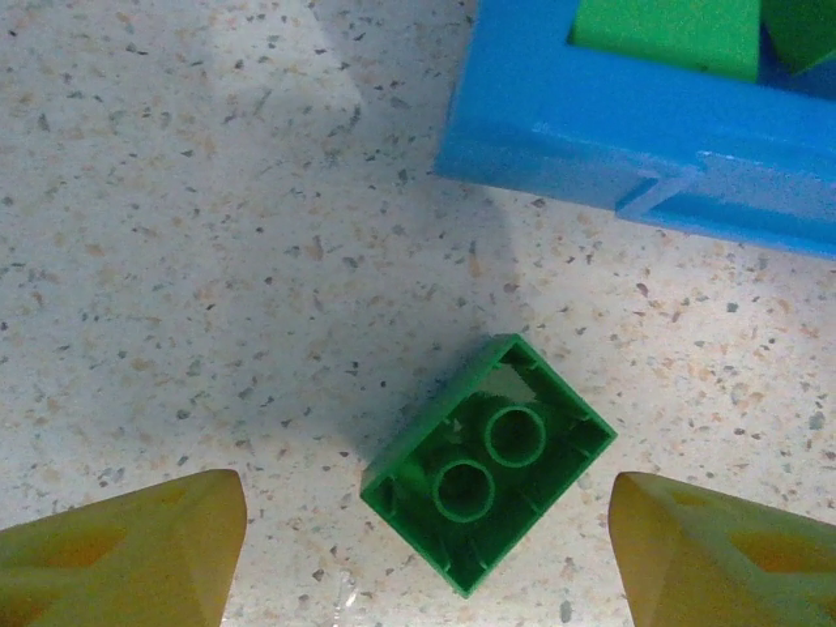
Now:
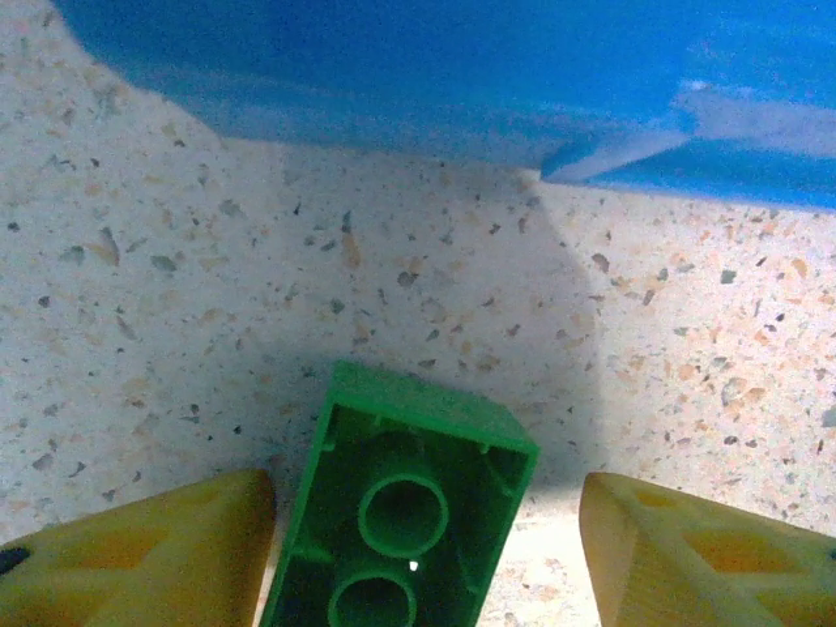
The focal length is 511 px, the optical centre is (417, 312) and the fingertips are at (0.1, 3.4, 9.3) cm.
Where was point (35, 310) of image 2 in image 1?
[261, 285]
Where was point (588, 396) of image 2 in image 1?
[632, 385]
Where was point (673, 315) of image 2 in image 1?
[693, 331]
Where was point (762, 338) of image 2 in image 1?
[759, 355]
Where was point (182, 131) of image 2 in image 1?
[375, 180]
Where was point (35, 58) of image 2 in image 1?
[295, 131]
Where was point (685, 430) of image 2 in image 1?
[704, 419]
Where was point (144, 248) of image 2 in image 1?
[339, 251]
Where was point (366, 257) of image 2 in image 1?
[483, 271]
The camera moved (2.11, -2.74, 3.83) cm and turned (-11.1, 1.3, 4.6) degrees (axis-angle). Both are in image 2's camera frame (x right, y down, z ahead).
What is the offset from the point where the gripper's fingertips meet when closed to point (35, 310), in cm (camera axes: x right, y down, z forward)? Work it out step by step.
Same point in image 1: (261, 285)
Lens distortion: small
Without the rotation = (261, 285) rotated by (11.1, -1.3, -4.6) degrees = (238, 197)
Parallax in x = 238 − 35 = 203 px
Pixels from centre = 238 − 417 = -179 px
Depth = (focal length × move right − pixels from centre × move ahead) / parallax = (511 × 2.11 − (-179) × 3.83) / 203 = (1078.21 − (-685.57)) / 203 = 1763.78 / 203 = 8.7 cm
Right of the camera = (x − centre x) × depth / focal length = (35 − 417) × 8.7 / 511 = -6.5 cm
Down from the camera = (y − centre y) × depth / focal length = (310 − 312) × 8.7 / 511 = 0.0 cm
From the fingertips = (right, down, depth) − fingertips = (-6.5, 0.0, 8.7) − (0.1, 3.4, 9.3) = (-6.6, -3.4, -0.6) cm
If I closed now, would that point be between the fingertips? no
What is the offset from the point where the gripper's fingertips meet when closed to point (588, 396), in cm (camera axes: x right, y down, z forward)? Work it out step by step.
Same point in image 1: (632, 385)
Lens distortion: small
Without the rotation = (632, 385) rotated by (11.1, -1.3, -4.6) degrees = (618, 269)
Parallax in y = 269 − 396 = -127 px
Pixels from centre = 269 − 312 = -43 px
Depth = (focal length × move down − pixels from centre × move ahead) / parallax = (511 × (-2.74) − (-43) × 3.83) / (-127) = (-1400.14 − (-164.69)) / (-127) = -1235.45 / (-127) = 9.7 cm
Right of the camera = (x − centre x) × depth / focal length = (588 − 417) × 9.7 / 511 = 3.2 cm
Down from the camera = (y − centre y) × depth / focal length = (396 − 312) × 9.7 / 511 = 1.6 cm
From the fingertips = (right, down, depth) − fingertips = (3.2, 1.6, 9.7) − (0.1, 3.4, 9.3) = (3.1, -1.8, 0.4) cm
If I closed now, would that point be between the fingertips? maybe
